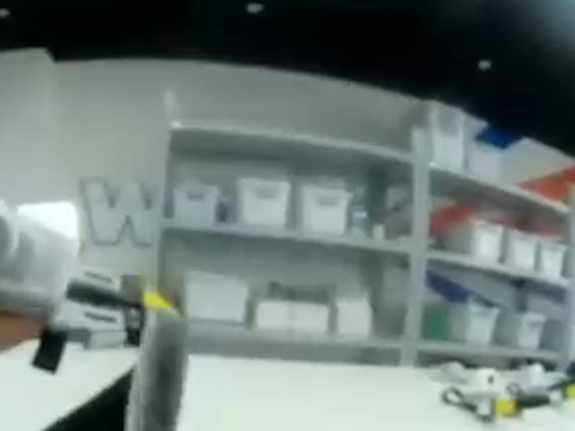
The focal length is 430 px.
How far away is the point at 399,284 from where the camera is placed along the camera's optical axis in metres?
3.123

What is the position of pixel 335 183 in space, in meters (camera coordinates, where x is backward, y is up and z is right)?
(-3.133, 0.242, 0.350)

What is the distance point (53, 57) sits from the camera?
2855 millimetres

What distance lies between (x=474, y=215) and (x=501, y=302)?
2.510 ft

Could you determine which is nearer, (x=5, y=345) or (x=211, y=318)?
(x=5, y=345)

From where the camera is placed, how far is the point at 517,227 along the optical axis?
3.394m

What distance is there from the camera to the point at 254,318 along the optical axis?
8.376 ft

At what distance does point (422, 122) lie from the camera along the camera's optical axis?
280.9 centimetres

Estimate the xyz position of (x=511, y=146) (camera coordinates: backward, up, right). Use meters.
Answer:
(-3.676, 0.766, 2.137)

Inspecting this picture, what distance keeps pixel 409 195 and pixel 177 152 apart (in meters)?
1.729

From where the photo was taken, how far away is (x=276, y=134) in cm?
245.1

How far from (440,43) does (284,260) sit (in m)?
1.994

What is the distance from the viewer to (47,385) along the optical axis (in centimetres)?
63.9

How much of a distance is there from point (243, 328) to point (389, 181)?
160.8cm

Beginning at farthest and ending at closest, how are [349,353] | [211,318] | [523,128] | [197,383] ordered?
1. [523,128]
2. [349,353]
3. [211,318]
4. [197,383]

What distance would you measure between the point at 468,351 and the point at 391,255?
90.2 centimetres

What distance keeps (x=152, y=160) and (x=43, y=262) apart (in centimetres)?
280.0

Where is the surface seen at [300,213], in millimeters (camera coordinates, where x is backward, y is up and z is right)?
(-2395, 12, 74)

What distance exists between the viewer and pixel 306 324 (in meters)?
2.566

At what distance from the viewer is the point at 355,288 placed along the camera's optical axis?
305.1 centimetres

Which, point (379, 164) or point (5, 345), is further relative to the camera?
point (379, 164)

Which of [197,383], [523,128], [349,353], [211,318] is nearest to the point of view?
[197,383]
